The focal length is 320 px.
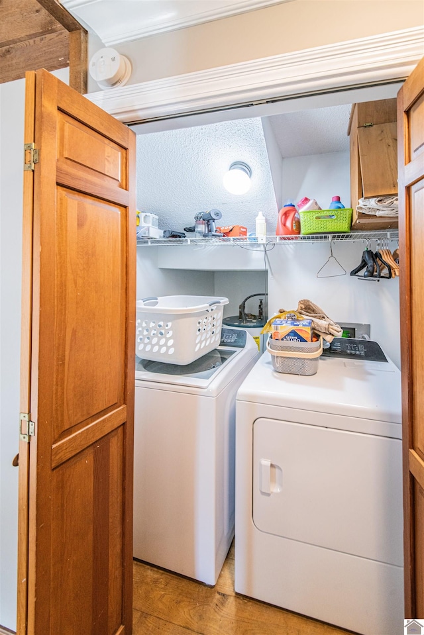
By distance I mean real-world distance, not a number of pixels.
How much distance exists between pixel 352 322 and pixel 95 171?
1.92m

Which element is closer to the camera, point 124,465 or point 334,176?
point 124,465

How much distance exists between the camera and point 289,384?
144 cm

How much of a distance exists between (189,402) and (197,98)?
121 centimetres

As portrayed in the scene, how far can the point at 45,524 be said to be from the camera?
2.76 feet

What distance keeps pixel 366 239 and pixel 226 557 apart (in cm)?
205

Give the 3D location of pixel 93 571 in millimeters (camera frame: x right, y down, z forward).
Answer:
(-396, 846, 1053)

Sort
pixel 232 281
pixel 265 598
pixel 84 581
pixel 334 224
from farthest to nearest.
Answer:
pixel 232 281 → pixel 334 224 → pixel 265 598 → pixel 84 581

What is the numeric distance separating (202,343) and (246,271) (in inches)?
63.8

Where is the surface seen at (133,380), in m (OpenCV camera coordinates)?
(-0.31, 0.25, 1.23)

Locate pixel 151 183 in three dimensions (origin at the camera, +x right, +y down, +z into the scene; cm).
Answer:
(-44, -98, 230)

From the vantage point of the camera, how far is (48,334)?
0.83 metres

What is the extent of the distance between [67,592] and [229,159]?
7.19 ft

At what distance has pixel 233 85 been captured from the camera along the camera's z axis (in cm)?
103

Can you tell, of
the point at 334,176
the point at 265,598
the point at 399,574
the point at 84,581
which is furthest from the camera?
the point at 334,176

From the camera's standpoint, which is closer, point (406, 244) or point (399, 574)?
point (406, 244)

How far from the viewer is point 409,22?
0.89 meters

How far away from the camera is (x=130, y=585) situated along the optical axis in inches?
49.1

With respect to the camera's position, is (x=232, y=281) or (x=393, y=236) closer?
(x=393, y=236)

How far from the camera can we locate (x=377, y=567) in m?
1.22

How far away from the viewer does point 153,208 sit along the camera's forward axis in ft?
8.30

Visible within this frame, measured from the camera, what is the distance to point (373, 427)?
1207mm

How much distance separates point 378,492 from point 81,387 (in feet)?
3.80
